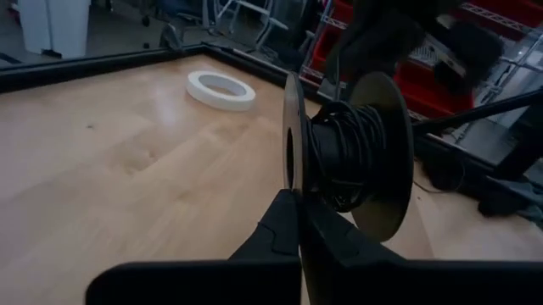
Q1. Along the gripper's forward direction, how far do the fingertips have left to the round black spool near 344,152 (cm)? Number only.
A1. 0.7

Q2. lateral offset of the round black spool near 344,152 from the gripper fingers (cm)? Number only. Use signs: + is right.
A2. +1.8

